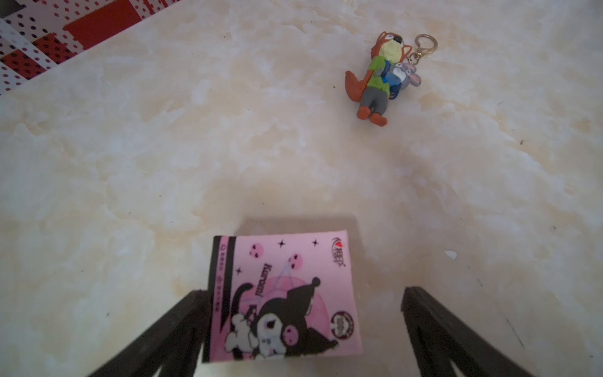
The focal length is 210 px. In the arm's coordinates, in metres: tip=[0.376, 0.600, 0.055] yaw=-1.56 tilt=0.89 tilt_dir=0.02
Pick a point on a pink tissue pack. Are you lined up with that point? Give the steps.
Pink tissue pack: pixel (282, 297)
Spot straight below the gripper: (303, 305)
Offset right in the image ~ -0.011 m
Offset up in the image ~ 0.003 m
Image right, in the arm's axes = (cos(yaw), sin(yaw)) = (cos(-1.56), sin(-1.56)) = (0.011, -1.000)
Image up, in the arm's axes = (-sin(yaw), cos(yaw)) = (1.000, 0.011)
Move = offset right * image right + offset up * image up = -0.011 * (0.011, -1.000) + 0.003 * (1.000, 0.011) = (0.003, 0.011) m
Target = tip + move = (0.376, 0.600) + (0.003, 0.011) = (0.379, 0.611) m
Distance to move = sqrt(0.003**2 + 0.011**2) = 0.011 m
Lined up (within 0.02 m)? 0.011 < 0.02, so yes
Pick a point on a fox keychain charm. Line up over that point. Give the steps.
Fox keychain charm: pixel (379, 78)
Spot straight below the gripper: (303, 305)
Offset right in the image ~ 0.055 m
Offset up in the image ~ 0.141 m
Image right, in the arm's axes = (cos(yaw), sin(yaw)) = (cos(-1.56), sin(-1.56)) = (0.011, -1.000)
Image up, in the arm's axes = (-sin(yaw), cos(yaw)) = (1.000, 0.011)
Move = offset right * image right + offset up * image up = 0.055 * (0.011, -1.000) + 0.141 * (1.000, 0.011) = (0.142, -0.053) m
Target = tip + move = (0.376, 0.600) + (0.142, -0.053) = (0.518, 0.547) m
Distance to move = sqrt(0.142**2 + (-0.053)**2) = 0.152 m
Lined up already (within 0.02 m)? 0.152 >= 0.02, so no
